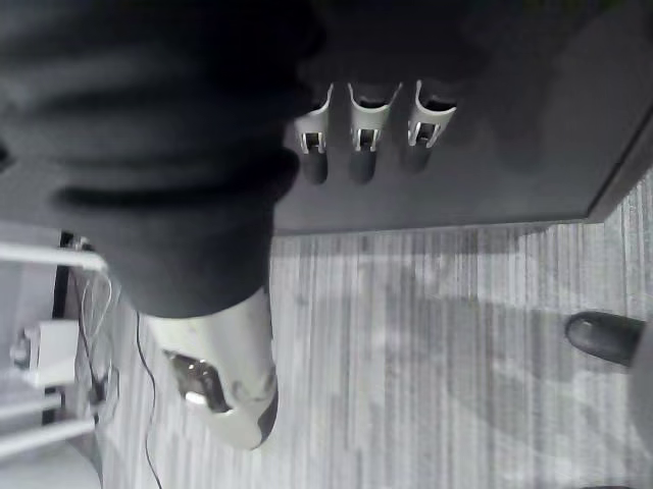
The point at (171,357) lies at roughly 0.136 m from the camera.
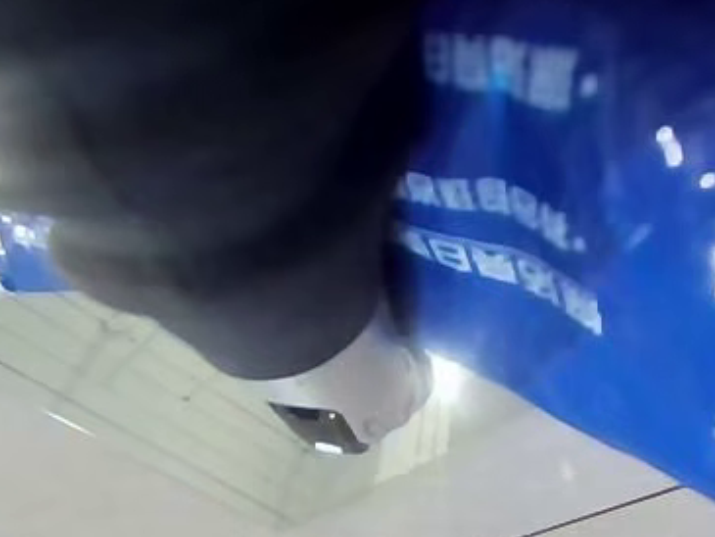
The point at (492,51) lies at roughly 0.068 m from the camera.
